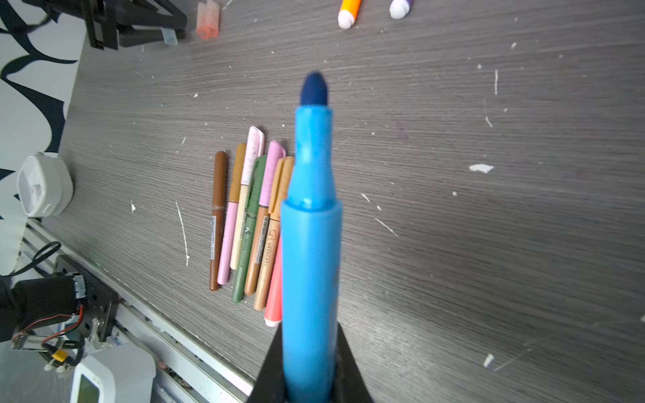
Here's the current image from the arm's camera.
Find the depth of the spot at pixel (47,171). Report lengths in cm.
39.4 cm
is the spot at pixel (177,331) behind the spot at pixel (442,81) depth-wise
Yes
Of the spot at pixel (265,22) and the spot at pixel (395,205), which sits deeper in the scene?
The spot at pixel (265,22)
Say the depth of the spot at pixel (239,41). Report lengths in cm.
27.0 cm
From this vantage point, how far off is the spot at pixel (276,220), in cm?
20.6 cm
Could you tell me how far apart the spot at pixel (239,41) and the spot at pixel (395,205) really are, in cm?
25.7 cm
